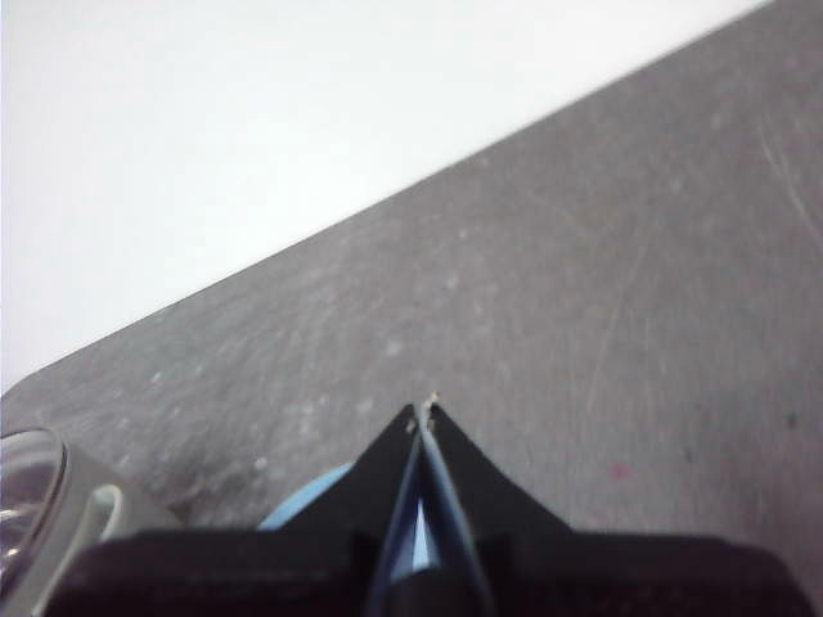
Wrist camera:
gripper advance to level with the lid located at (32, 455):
23 cm
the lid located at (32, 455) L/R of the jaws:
left
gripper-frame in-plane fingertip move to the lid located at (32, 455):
27 cm left / 17 cm down
